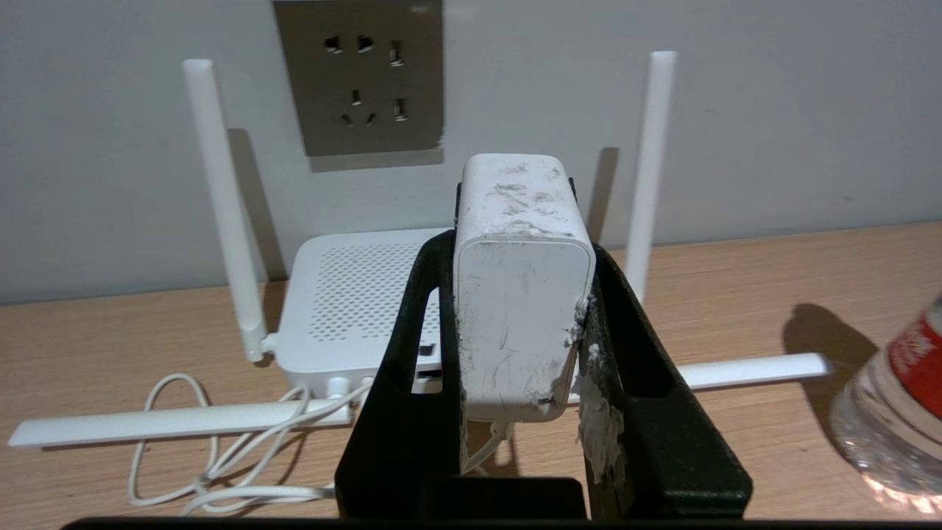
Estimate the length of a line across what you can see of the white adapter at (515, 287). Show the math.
True span ≈ 2.9 cm
Endpoints: (454, 287), (590, 287)
Span in pixels = 590 − 454 = 136 px
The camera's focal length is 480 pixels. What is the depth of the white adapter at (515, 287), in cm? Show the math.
Depth = focal length × true span / span in pixels = 480 × 2.9 / 136 = 10.2 cm
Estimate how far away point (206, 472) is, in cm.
24.2
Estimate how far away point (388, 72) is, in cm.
26.0
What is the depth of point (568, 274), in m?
0.101
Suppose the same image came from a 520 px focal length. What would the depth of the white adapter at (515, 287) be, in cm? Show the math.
Depth = focal length × true span / span in pixels = 520 × 2.9 / 136 = 11.1 cm
